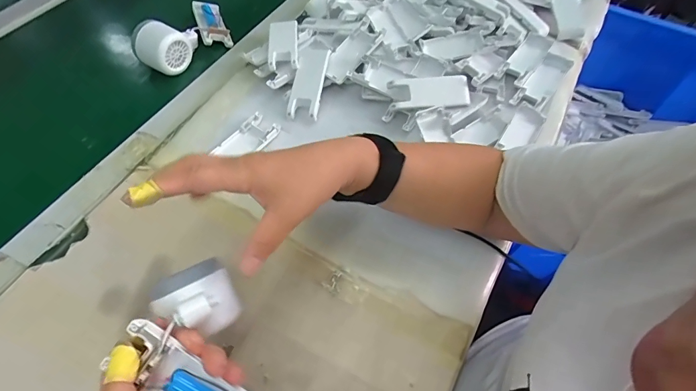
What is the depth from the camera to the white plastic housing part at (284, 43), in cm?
53.2
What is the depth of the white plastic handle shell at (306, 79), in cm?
51.2
